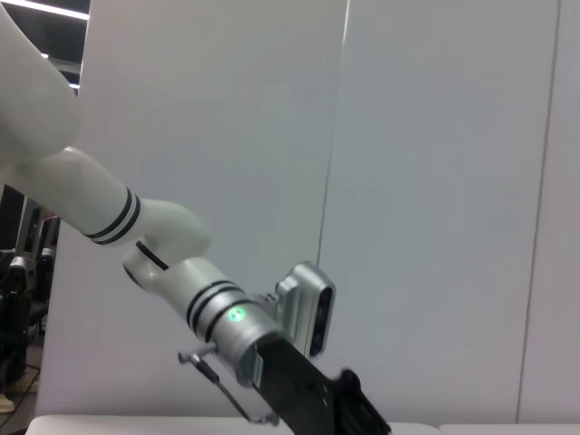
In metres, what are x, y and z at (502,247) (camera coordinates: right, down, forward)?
(0.377, 0.051, 1.007)

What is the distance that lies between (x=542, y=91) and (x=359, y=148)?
0.37 metres

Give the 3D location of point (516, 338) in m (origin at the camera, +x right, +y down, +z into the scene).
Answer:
(0.402, 0.216, 1.009)

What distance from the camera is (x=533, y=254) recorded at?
3.342ft

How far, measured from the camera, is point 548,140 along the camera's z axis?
1031 mm

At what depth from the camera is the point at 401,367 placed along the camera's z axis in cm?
95.8

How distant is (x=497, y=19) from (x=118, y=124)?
0.69 metres

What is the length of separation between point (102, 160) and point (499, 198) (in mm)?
688

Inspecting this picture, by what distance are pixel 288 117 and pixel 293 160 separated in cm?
7.3

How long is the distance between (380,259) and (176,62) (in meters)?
0.47

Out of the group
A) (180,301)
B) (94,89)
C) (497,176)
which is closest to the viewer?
(180,301)

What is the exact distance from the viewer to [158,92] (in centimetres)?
86.2

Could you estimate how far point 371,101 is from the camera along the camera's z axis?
0.95 metres

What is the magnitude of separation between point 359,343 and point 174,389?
0.31 metres

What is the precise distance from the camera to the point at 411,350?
96.4 cm

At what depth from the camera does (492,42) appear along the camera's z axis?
1007 millimetres

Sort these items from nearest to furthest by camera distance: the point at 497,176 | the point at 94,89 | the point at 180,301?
1. the point at 180,301
2. the point at 94,89
3. the point at 497,176

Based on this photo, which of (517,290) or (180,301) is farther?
(517,290)

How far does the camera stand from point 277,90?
2.996 feet

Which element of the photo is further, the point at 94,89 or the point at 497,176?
the point at 497,176

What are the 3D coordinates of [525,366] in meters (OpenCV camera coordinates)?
(0.418, 0.267, 1.010)

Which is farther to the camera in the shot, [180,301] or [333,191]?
[333,191]

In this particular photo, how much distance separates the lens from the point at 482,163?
1.00 m
